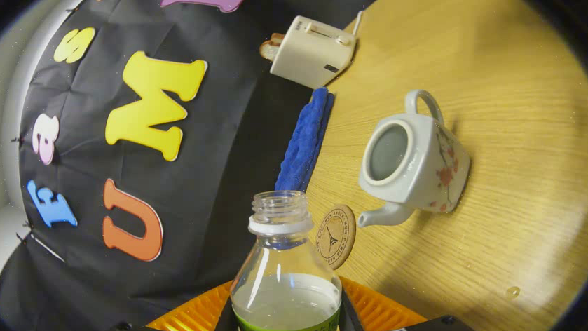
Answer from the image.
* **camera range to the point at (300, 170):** 40 cm
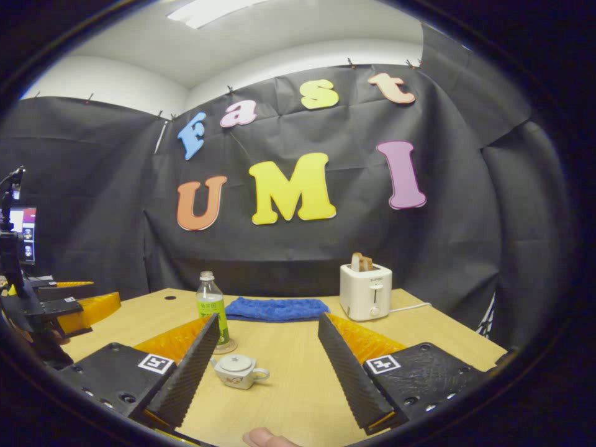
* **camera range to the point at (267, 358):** 32 cm
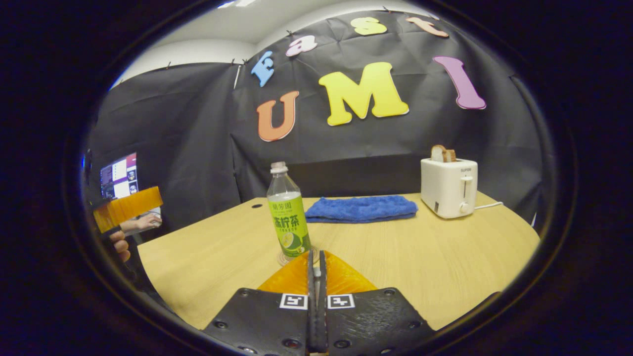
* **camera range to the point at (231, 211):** 68 cm
